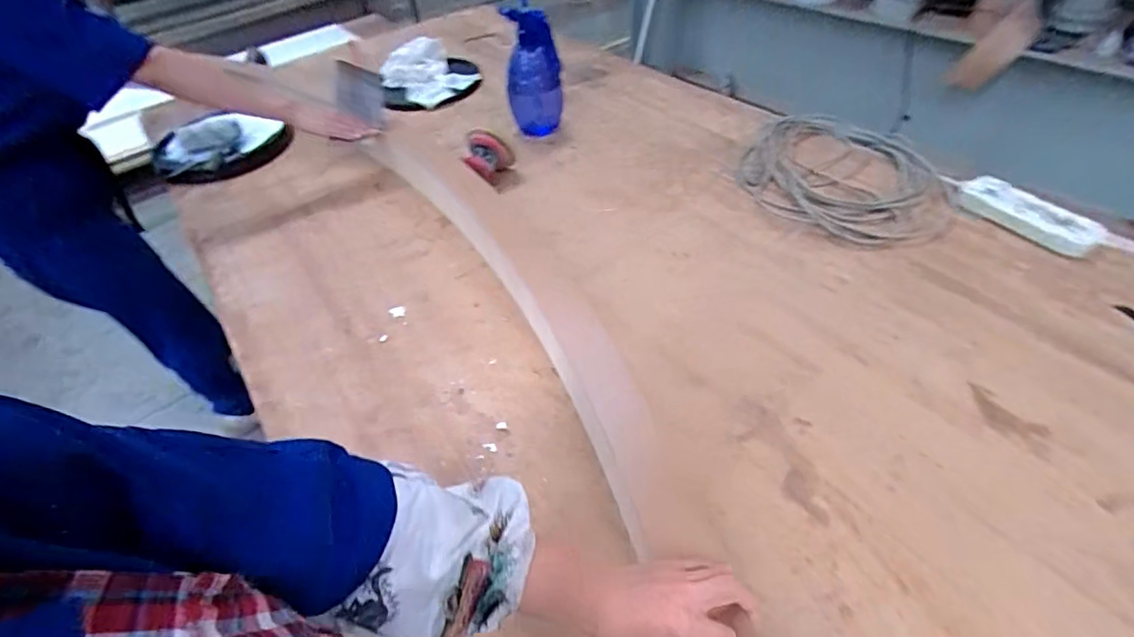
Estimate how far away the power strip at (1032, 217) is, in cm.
85.7
